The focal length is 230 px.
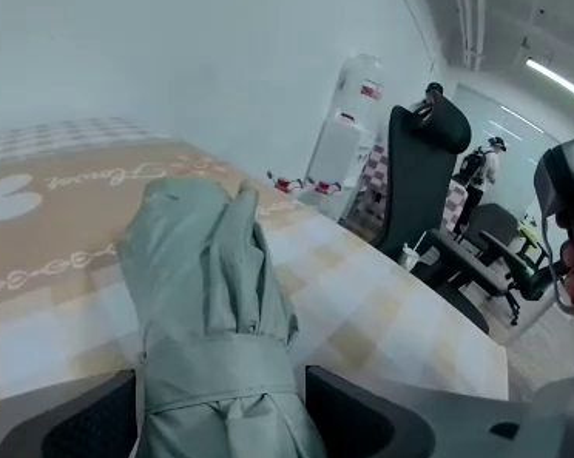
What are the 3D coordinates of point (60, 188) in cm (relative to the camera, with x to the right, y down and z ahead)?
(-25.3, -5.5, 18.8)

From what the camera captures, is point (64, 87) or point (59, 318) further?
point (64, 87)

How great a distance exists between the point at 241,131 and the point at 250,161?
0.180m

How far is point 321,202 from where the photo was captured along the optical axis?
1.313 meters

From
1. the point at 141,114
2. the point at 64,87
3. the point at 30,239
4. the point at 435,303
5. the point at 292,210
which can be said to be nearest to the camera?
the point at 30,239

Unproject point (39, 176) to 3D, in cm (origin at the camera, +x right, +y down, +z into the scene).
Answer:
(-31.1, -8.0, 19.3)

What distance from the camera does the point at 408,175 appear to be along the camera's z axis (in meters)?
0.786

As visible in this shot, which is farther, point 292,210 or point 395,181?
point 395,181

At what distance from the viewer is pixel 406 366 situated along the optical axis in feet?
0.510

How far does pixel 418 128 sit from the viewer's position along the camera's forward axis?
75.4 centimetres

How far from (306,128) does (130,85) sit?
1052mm

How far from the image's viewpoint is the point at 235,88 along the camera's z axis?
911 millimetres

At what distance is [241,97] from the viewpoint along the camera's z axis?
3.152 ft

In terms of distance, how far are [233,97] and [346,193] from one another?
1041 millimetres

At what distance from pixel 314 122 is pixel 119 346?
61.95 inches

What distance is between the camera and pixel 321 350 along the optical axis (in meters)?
0.143

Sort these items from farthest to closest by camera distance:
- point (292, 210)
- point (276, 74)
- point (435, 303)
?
point (276, 74), point (292, 210), point (435, 303)

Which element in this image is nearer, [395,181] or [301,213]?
[301,213]

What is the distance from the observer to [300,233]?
0.847ft

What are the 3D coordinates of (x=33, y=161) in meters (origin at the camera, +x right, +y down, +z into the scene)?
(-0.373, -0.120, 0.219)

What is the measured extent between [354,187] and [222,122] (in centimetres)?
109.9

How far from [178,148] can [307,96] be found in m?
1.128

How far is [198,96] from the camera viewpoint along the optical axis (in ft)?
2.616
